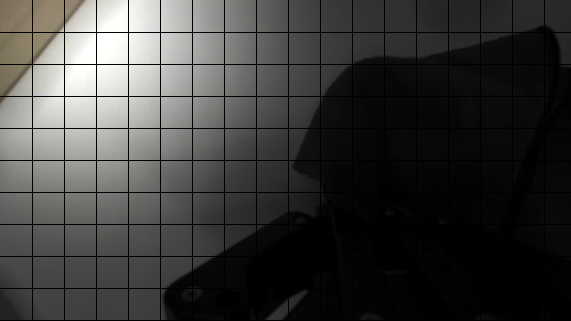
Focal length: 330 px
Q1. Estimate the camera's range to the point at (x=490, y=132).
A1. 0.145 meters

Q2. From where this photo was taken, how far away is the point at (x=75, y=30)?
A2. 0.168 meters

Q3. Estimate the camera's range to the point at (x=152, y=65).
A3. 0.171 meters

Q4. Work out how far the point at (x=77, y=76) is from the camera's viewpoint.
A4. 0.170 meters

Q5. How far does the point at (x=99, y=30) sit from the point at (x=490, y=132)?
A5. 0.196 meters

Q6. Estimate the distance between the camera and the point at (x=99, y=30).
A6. 0.169 meters

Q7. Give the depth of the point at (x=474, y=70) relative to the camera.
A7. 0.152 meters

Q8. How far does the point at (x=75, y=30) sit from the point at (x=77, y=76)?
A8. 0.023 meters

